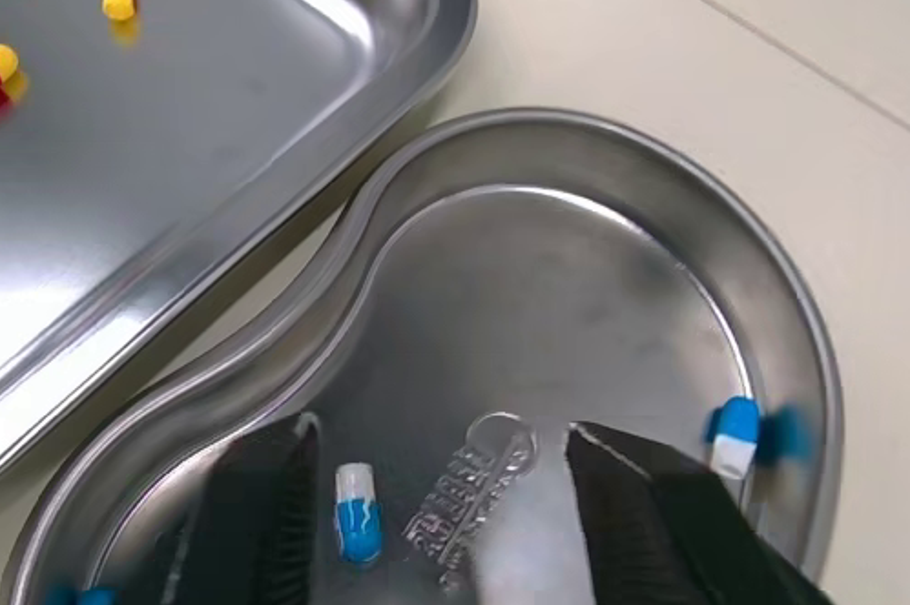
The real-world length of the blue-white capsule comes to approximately 0.021 m.
